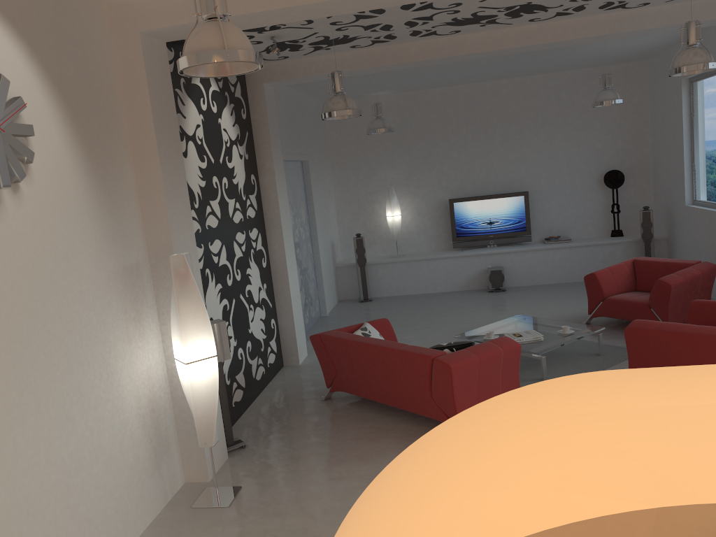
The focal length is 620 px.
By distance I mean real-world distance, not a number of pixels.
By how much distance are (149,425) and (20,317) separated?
1.46 meters

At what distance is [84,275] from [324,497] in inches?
85.3

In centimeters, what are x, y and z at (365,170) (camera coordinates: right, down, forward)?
(13, -177, 1124)

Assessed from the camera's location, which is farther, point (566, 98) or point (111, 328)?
point (566, 98)

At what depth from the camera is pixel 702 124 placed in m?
8.56

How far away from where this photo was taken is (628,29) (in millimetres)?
6292

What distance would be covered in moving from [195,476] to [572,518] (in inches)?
173

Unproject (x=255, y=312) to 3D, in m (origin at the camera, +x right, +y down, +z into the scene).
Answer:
(-1.10, 0.48, 6.65)

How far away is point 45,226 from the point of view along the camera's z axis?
11.2 ft

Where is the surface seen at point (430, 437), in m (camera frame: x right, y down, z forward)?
(0.15, 0.35, 1.29)

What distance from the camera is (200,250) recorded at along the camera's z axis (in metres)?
5.39

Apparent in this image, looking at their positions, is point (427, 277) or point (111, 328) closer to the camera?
point (111, 328)

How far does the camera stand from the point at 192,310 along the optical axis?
13.7ft

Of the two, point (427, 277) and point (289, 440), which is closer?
point (289, 440)

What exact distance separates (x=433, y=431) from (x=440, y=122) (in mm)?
10102

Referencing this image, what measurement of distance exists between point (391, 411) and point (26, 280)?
3.43 metres

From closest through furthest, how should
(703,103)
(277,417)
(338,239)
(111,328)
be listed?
(111,328) → (277,417) → (703,103) → (338,239)

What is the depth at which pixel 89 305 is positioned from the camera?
3739 mm

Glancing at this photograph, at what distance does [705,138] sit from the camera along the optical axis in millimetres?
8503

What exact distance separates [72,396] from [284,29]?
3572 mm

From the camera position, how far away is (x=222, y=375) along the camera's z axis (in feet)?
16.9

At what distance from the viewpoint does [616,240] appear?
10160 millimetres

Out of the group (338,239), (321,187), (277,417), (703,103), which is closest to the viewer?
(277,417)
